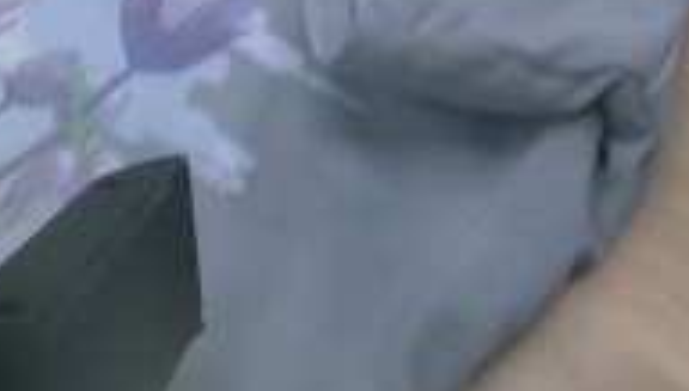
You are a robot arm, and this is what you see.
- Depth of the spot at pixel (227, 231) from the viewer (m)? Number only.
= 0.154
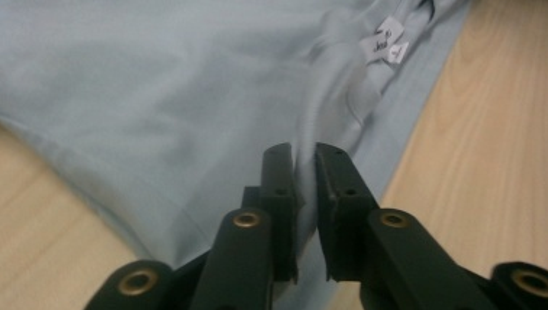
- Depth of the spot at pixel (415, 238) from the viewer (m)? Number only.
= 0.065
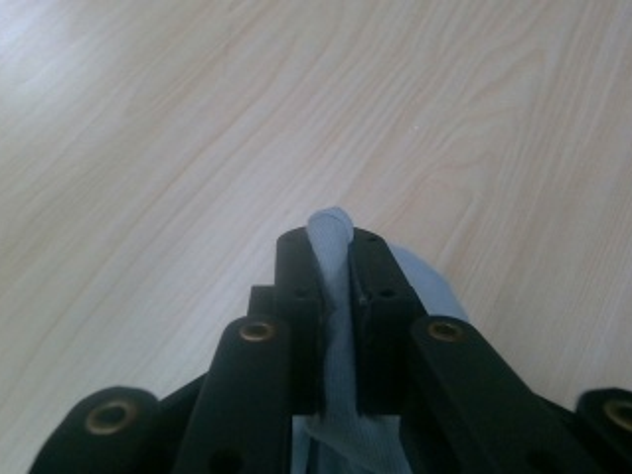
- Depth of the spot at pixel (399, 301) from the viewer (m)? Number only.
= 0.079
